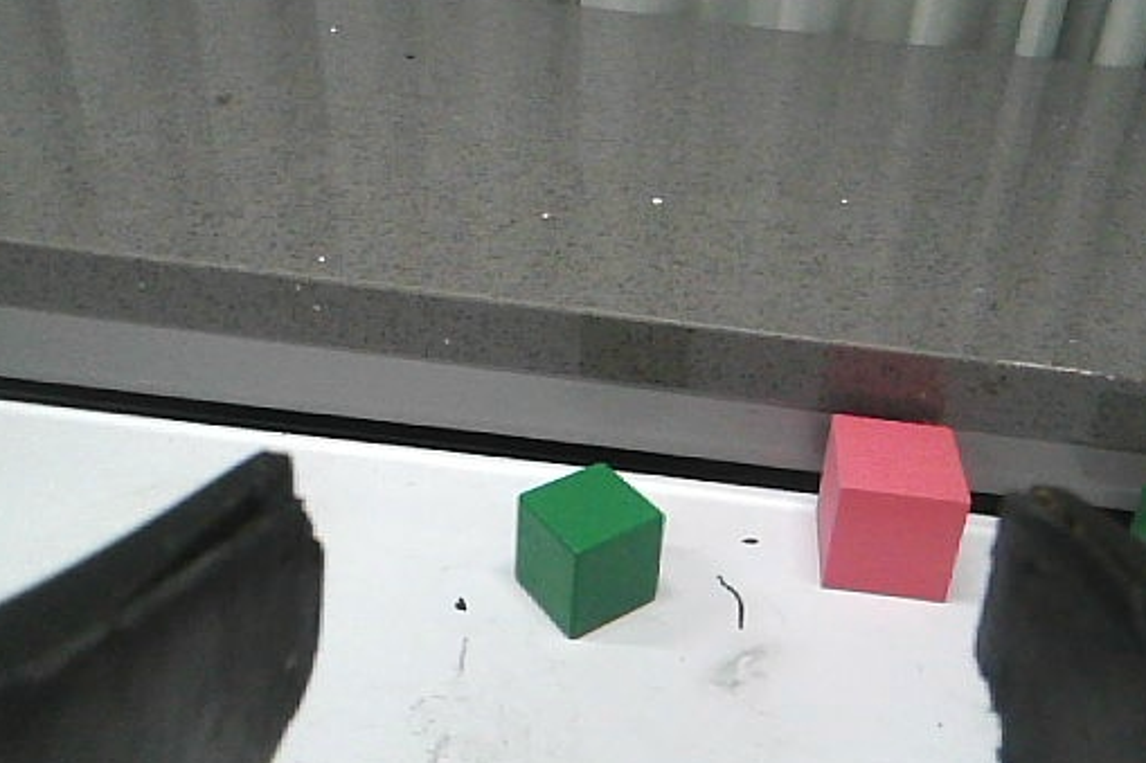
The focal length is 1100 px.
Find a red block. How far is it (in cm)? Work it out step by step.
Location: (894, 489)
Edge pixels: (882, 594), (903, 424)
Size in the image = sqrt((903 - 882)**2 + (594 - 424)**2) = 171 px
True size ~ 8.2 cm
Depth = focal length * true size / size in the image = 1100 * 8.2 / 171 = 52.7 cm
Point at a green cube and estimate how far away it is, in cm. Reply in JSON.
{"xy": [591, 534], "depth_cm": 47.4}
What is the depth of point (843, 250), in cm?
65.0
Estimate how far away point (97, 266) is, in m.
0.567
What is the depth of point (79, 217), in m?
0.592
